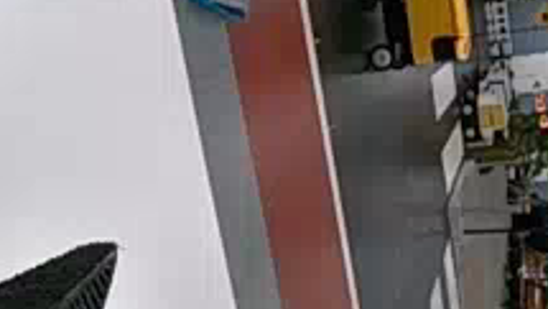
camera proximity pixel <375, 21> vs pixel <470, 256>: pixel <375, 21>
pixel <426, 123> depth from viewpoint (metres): 5.93
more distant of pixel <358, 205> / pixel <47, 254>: pixel <358, 205>
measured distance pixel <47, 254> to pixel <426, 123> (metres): 5.81
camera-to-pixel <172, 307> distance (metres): 0.56
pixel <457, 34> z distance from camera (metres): 3.77
